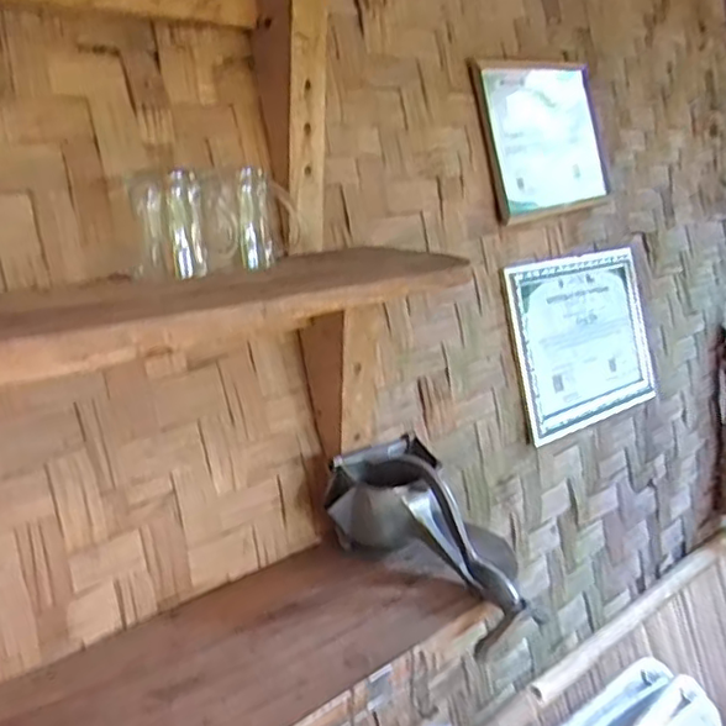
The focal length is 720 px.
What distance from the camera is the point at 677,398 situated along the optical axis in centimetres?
131.9

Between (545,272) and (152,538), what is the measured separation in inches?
26.91

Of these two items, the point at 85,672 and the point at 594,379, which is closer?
the point at 85,672

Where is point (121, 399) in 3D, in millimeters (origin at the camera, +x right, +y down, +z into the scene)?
(-219, 33, 654)

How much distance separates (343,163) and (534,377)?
0.416 meters

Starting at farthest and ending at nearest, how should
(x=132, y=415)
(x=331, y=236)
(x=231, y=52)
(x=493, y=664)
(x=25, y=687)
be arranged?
(x=493, y=664), (x=331, y=236), (x=231, y=52), (x=132, y=415), (x=25, y=687)

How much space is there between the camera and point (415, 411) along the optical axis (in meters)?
0.898

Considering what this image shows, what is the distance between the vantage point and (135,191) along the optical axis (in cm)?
63.8

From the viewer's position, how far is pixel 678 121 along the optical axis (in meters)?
1.427

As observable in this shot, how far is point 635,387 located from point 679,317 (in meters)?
0.237

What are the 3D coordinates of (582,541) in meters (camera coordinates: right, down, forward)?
(0.345, 0.281, 1.135)

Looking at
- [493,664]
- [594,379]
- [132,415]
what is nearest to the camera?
[132,415]

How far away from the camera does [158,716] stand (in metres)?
0.534

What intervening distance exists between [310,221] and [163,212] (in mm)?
184

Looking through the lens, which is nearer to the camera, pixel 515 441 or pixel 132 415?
pixel 132 415

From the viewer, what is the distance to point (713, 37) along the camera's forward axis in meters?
1.539

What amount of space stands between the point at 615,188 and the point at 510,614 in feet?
2.752

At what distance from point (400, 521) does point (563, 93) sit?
740 millimetres

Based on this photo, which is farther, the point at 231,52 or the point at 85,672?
the point at 231,52

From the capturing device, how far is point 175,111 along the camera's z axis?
70.3 cm

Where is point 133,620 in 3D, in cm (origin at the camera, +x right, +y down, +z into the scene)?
(-20.8, 23.3, 65.4)

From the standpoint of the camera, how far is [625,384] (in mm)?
1197

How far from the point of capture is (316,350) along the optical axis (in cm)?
76.4
